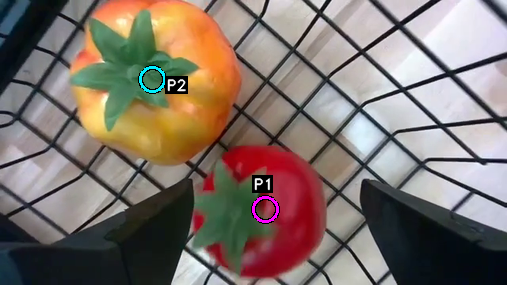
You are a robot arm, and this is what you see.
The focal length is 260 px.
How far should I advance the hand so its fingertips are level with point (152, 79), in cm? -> The axial distance from the jaws to point (152, 79) is 0.6 cm.
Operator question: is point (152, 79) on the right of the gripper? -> No
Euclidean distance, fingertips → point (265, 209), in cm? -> Straight-line range from the fingertips to point (265, 209): 1.2 cm.
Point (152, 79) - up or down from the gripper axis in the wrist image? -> For the jaws to point directly at point (152, 79), the camera frame direction is up.
